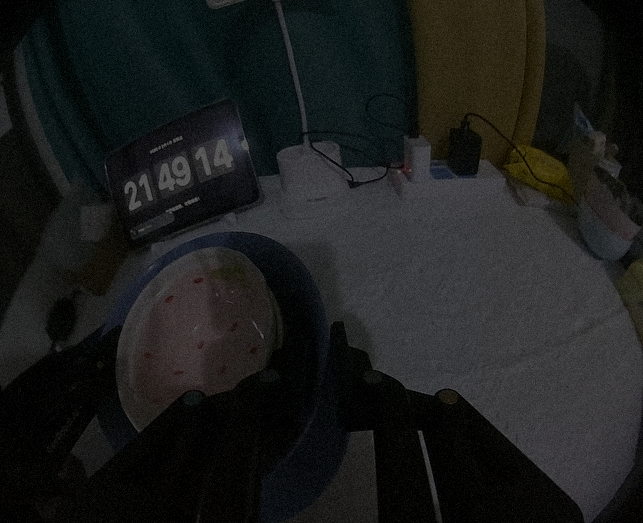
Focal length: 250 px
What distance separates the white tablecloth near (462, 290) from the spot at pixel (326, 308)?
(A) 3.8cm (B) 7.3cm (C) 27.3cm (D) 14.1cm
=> (D)
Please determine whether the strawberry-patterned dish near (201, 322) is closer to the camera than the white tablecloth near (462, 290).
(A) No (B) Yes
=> (B)
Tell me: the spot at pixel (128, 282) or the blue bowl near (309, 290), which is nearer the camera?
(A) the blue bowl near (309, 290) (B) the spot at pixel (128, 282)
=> (A)
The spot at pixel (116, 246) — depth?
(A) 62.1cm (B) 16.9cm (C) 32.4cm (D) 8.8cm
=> (C)
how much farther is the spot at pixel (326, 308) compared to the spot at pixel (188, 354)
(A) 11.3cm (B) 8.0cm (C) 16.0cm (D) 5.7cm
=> (B)
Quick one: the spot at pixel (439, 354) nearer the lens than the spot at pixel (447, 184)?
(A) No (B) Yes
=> (B)
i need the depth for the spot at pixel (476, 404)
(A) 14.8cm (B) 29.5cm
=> (A)
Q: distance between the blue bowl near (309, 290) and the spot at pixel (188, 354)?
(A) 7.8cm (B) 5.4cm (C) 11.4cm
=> (C)
